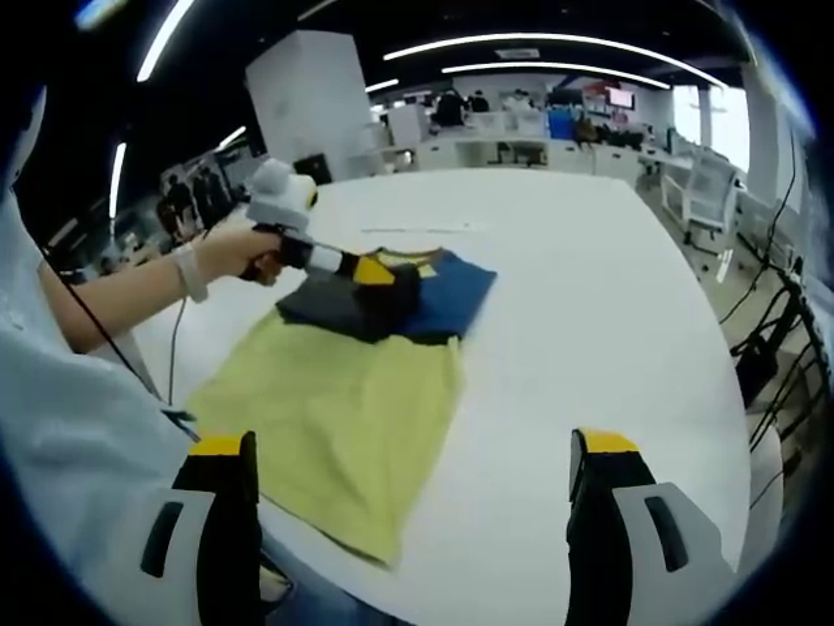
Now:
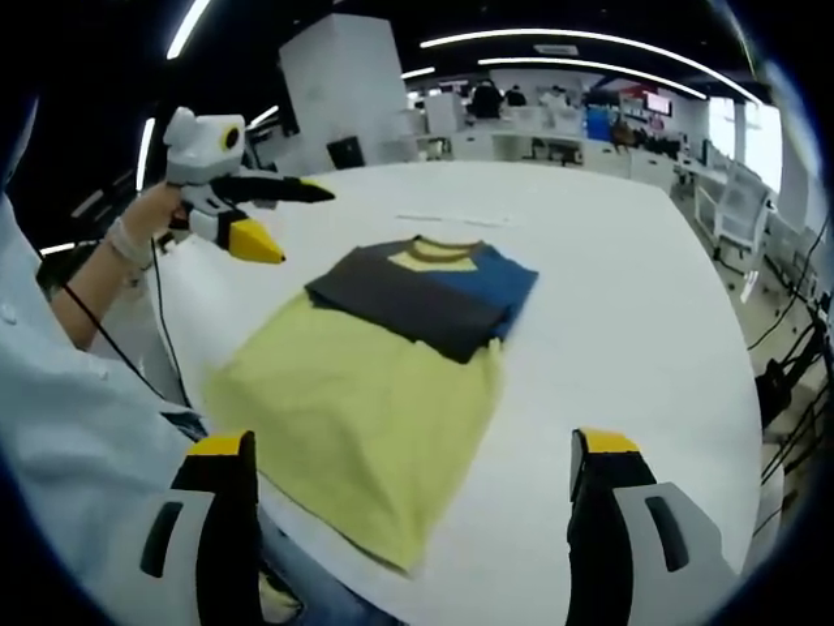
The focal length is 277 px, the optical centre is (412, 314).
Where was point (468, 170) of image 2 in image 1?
[432, 179]
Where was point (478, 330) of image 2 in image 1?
[439, 331]
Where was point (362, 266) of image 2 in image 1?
[328, 281]
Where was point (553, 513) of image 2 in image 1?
[524, 498]
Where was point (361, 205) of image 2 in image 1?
[328, 222]
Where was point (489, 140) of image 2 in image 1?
[453, 148]
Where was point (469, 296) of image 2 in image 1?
[430, 301]
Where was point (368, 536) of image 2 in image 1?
[347, 533]
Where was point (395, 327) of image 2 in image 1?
[361, 336]
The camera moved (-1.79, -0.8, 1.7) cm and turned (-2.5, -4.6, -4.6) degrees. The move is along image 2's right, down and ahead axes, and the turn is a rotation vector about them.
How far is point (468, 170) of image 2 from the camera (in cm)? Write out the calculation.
Same point in image 1: (432, 179)
Lens distortion: too large to triangulate
Depth ≈ 88.5 cm
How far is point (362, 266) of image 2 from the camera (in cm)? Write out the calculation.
Same point in image 1: (328, 281)
Lens distortion: small
Corrected for the turn = (328, 281) rotated by (2.5, 4.6, 4.6) degrees = (355, 264)
Shift in x = 355 - 362 = -7 px, too small to triangulate
Depth ≈ 46.3 cm
